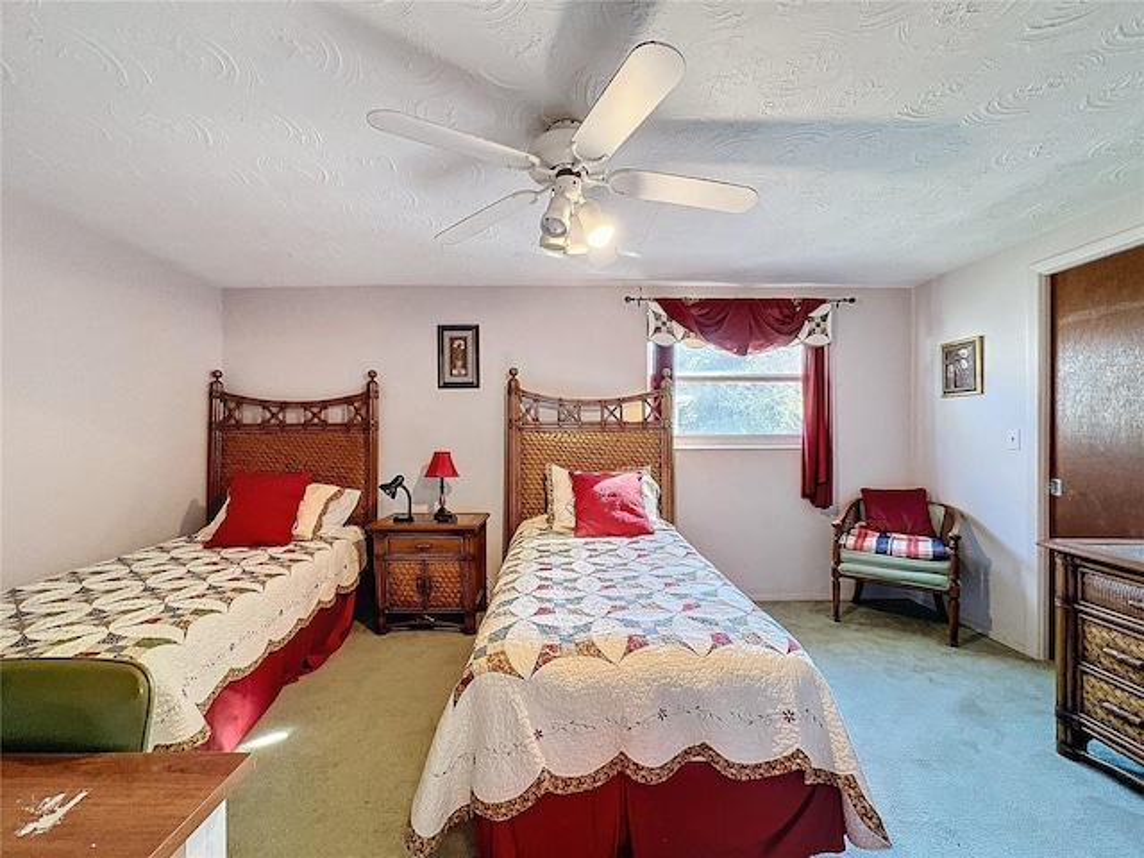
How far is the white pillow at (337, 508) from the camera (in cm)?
370.9
